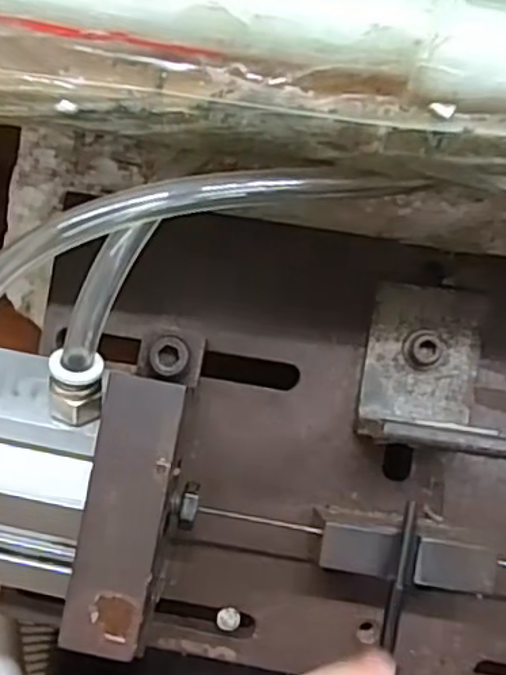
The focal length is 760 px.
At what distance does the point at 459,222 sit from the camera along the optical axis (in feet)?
0.909

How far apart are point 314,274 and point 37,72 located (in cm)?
11.3

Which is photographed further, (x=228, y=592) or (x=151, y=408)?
(x=228, y=592)

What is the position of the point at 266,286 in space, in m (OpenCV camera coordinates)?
(0.004, -0.016, 0.259)

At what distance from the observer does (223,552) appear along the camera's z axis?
249mm

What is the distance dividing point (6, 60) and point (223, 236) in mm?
95

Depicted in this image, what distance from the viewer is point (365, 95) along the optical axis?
0.592 feet

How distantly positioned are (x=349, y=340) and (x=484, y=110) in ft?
0.309

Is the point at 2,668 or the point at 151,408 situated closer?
the point at 151,408

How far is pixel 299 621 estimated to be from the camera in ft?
0.812

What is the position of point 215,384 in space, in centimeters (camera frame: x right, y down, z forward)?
(-1.3, 1.6, 25.3)

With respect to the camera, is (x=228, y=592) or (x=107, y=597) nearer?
(x=107, y=597)

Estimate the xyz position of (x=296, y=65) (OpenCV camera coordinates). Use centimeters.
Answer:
(0.9, -5.9, 17.6)

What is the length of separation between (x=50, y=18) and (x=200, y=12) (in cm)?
3.4

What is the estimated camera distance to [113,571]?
7.07 inches

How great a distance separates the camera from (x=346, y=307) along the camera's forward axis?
0.258 metres

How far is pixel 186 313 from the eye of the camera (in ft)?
0.837

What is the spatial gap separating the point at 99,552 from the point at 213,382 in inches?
3.38

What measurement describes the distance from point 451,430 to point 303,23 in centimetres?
10.6

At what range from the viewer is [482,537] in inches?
9.91

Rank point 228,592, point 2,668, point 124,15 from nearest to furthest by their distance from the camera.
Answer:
point 124,15 < point 228,592 < point 2,668

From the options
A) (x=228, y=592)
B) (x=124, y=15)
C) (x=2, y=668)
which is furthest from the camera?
(x=2, y=668)

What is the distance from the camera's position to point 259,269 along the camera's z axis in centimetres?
25.8
